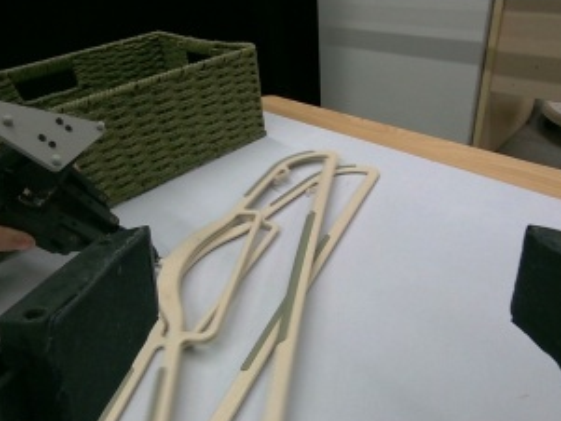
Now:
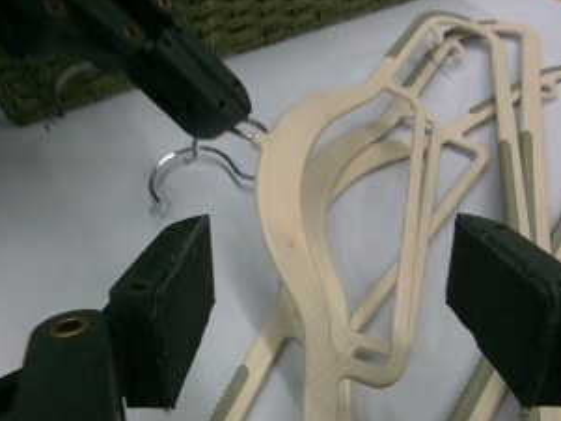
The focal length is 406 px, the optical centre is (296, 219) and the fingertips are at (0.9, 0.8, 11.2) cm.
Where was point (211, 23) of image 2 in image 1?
[103, 184]
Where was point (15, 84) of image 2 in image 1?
out of view
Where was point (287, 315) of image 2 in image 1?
[158, 336]
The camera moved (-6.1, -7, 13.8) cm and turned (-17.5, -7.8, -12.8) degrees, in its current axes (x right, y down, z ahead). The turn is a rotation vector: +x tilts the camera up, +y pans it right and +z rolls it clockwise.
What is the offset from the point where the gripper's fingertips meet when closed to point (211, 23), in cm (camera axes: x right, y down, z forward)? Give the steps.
Match in image 1: (103, 184)
Lens distortion: small
Without the rotation = (103, 184) rotated by (17.5, 7.8, 12.8) degrees = (180, 19)
Shift in x = 180 - 211 = -31 px
Pixels from centre = 180 - 296 = -116 px
Depth = (focal length × move right - pixels from centre × move ahead) / shift = (406 × (-6.1) - (-116) × 13.8) / (-31) = (-2476.6 - (-1600.8)) / (-31) = -875.8 / (-31) = 28.3 cm
Right of the camera = (x - centre x) × depth / focal length = (211 - 296) × 28.3 / 406 = -5.9 cm
Down from the camera = (y - centre y) × depth / focal length = (23 - 219) × 28.3 / 406 = -13.7 cm
From the fingertips = (right, down, depth) - fingertips = (-5.9, -13.7, 28.3) - (0.9, 0.8, 11.2) = (-6.8, -14.5, 17.1) cm
Would the fingertips close on that exact spot? no
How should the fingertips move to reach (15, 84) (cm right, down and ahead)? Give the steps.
Match in image 1: out of view, so can't triangulate
Estimated depth ≈ 24.5 cm
Right of the camera ≈ -17.2 cm
Down from the camera ≈ -8.2 cm
From the fingertips = (right, down, depth) - fingertips = (-17.2, -8.2, 24.5) - (0.9, 0.8, 11.2) = (-18.1, -9.0, 13.3) cm
Would the fingertips close on that exact spot? no
